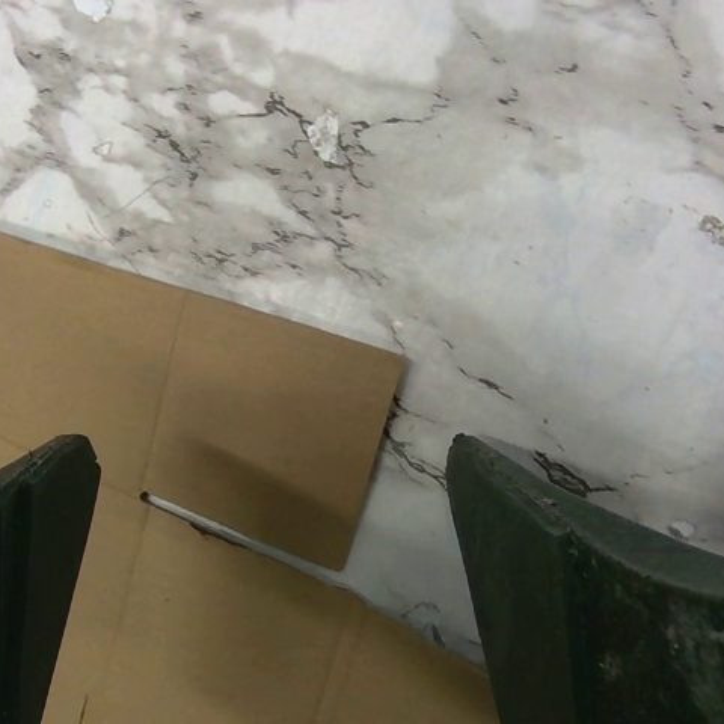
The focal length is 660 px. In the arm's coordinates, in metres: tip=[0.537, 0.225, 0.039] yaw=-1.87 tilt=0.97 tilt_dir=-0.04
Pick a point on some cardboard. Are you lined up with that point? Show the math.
Cardboard: pixel (18, 335)
Spot straight below the gripper: (297, 443)
Offset right in the image ≈ -0.089 m
Offset up in the image ≈ 0.032 m
Image right, in the arm's axes = (cos(yaw), sin(yaw)) = (cos(-1.87), sin(-1.87)) = (-0.295, -0.956)
Image up, in the arm's axes = (-sin(yaw), cos(yaw)) = (0.956, -0.295)
Move = offset right · image right + offset up · image up = -0.089 · (-0.295, -0.956) + 0.032 · (0.956, -0.295) = (0.057, 0.076) m
New position = tip + move = (0.537, 0.225) + (0.057, 0.076) = (0.594, 0.301) m
Distance to move = √(0.057² + 0.076²) = 0.095 m
Lined up (within 0.02 m)? 0.095 ≥ 0.02, so no
